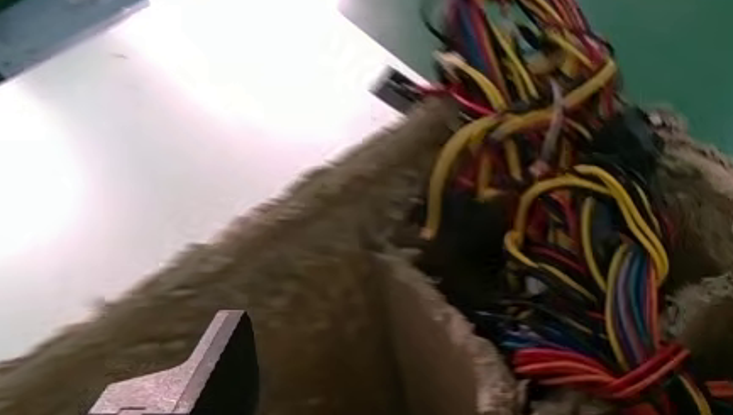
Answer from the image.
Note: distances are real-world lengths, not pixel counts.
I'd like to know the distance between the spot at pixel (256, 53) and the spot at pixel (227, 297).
It's about 61.9 cm.
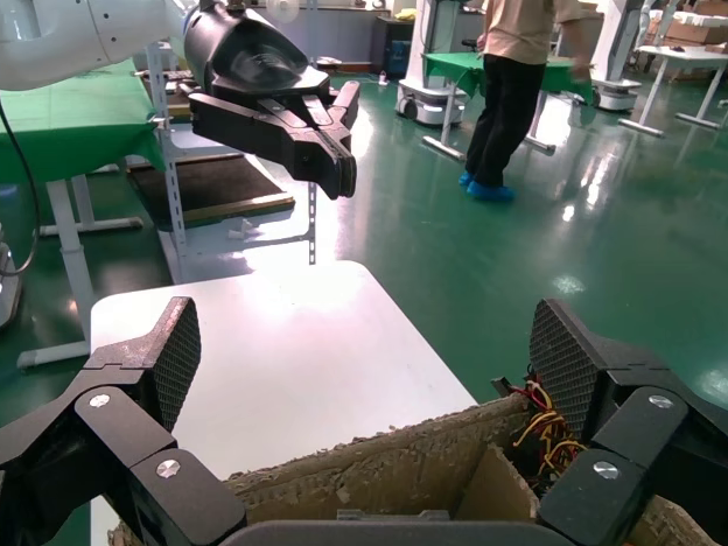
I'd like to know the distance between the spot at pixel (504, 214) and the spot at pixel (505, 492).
It's about 303.0 cm.
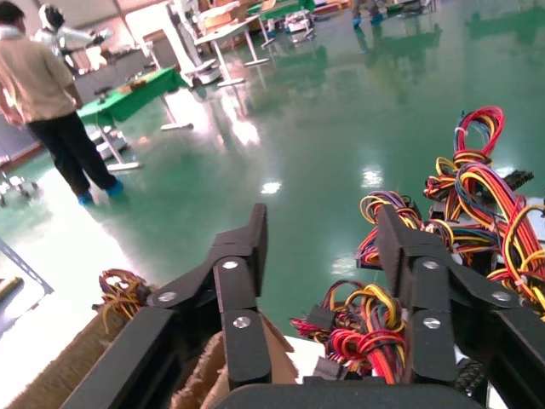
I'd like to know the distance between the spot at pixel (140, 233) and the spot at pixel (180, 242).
It's about 47.3 cm.
